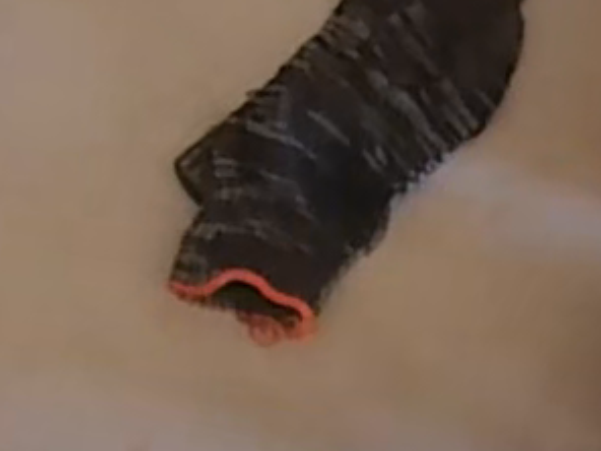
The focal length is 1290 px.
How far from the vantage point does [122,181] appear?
0.51 meters

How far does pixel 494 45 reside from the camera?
1.556ft

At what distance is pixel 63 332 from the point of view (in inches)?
20.02

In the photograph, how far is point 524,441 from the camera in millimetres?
476

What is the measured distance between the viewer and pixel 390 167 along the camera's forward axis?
48.2cm

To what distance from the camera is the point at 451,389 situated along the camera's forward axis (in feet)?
1.58

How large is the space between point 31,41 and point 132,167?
65 mm

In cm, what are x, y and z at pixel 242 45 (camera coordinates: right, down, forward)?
(-2.3, -7.0, 50.5)

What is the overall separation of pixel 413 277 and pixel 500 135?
0.06 meters

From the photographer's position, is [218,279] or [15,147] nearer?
[218,279]

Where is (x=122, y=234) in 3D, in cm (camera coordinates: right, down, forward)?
(-7.0, 0.4, 50.4)

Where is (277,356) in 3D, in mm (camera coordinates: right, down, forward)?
(-9, 50, 488)

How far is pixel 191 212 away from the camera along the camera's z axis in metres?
0.50

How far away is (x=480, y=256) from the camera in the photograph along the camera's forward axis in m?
0.48

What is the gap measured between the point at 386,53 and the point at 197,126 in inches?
3.20

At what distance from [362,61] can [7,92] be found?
0.15m

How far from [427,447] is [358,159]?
4.38 inches

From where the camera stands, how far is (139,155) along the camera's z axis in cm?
50.7

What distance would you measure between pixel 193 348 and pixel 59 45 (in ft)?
0.43
